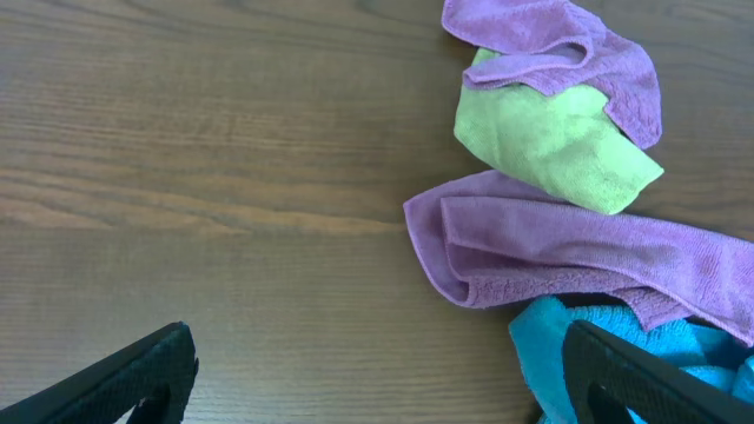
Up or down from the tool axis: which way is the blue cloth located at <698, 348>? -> Down.
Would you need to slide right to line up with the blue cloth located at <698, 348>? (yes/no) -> Yes.
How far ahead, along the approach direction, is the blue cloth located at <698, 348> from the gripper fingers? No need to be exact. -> About 15 cm.
